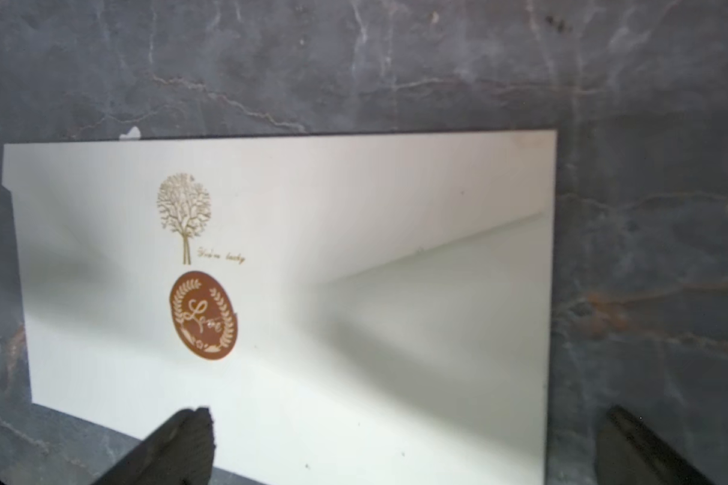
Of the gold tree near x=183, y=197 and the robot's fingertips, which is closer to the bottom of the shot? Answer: the robot's fingertips
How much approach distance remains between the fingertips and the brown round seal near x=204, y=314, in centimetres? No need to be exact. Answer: 5 cm
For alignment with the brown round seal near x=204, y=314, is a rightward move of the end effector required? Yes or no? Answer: no
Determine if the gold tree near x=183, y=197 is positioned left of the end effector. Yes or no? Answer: yes
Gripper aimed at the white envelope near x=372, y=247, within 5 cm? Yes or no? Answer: yes
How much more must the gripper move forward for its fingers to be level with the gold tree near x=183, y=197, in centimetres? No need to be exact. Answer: 6 cm
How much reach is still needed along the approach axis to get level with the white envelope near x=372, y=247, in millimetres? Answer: 34 mm
